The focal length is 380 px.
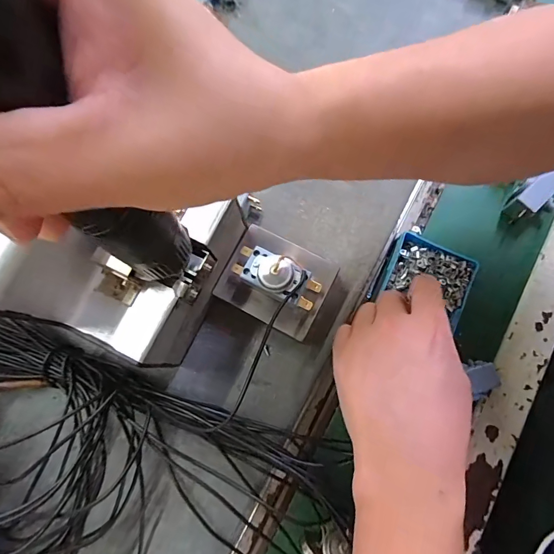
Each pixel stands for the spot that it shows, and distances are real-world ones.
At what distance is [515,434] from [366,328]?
0.565ft

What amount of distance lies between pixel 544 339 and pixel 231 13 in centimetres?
42.7

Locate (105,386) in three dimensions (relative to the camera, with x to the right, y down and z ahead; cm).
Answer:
(-12.3, 7.8, 27.1)

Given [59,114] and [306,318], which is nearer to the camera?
[59,114]

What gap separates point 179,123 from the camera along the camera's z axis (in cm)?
9.1

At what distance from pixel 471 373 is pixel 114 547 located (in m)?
0.304

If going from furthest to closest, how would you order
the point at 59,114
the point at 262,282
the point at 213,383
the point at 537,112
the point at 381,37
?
1. the point at 381,37
2. the point at 213,383
3. the point at 262,282
4. the point at 537,112
5. the point at 59,114

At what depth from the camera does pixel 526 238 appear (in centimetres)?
35.6

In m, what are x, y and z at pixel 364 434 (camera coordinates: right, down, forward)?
(0.050, 0.090, 0.217)

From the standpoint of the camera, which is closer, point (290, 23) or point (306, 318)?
point (306, 318)

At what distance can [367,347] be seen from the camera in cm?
24.5

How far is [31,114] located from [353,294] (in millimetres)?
269

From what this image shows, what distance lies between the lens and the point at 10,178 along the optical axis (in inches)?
2.95

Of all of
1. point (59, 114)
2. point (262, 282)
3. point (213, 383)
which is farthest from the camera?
point (213, 383)

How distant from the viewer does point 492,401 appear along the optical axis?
31.6 centimetres

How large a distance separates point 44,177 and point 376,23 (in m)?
0.401

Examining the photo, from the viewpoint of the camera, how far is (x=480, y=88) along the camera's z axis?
157 mm

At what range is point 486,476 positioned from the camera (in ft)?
0.991

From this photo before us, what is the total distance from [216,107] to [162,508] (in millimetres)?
302

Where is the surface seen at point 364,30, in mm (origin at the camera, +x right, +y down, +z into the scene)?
(86, -243, 371)

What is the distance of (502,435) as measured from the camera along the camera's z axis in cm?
30.9

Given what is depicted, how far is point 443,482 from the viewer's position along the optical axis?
0.192m

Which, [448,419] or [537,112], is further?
[448,419]
